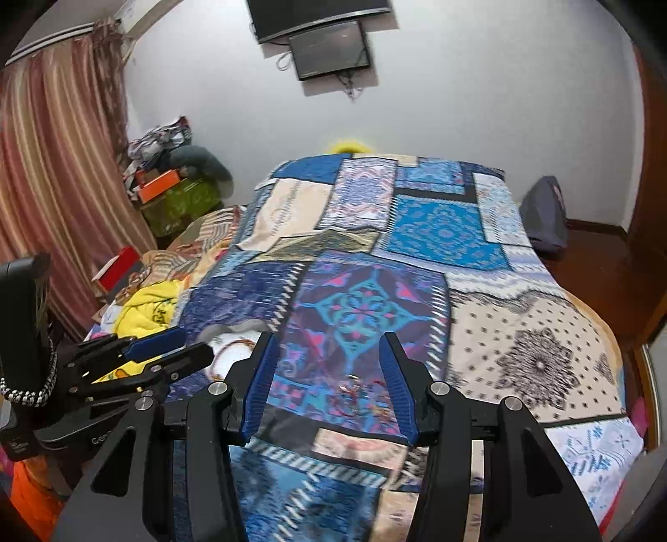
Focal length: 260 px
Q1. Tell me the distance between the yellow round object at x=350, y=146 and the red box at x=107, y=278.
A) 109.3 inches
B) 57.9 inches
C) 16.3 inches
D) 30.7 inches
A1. B) 57.9 inches

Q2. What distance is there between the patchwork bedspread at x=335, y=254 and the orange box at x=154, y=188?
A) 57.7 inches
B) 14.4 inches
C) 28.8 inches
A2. A) 57.7 inches

